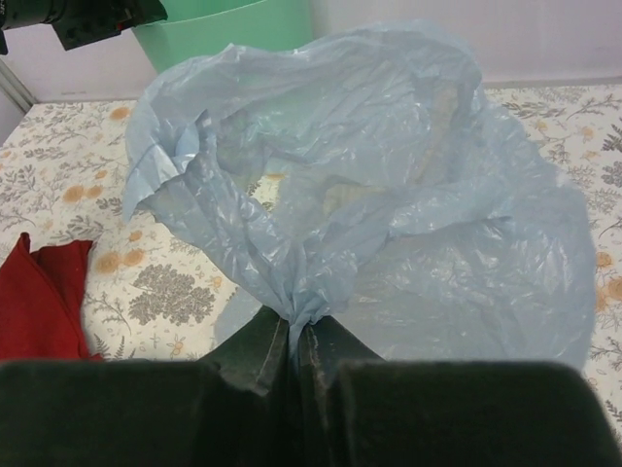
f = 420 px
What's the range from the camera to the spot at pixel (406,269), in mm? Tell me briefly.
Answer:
The spot at pixel (406,269) lies at roughly 174 millimetres from the camera.
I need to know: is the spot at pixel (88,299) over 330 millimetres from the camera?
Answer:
Yes
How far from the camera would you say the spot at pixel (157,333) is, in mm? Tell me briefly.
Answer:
The depth of the spot at pixel (157,333) is 518 millimetres.
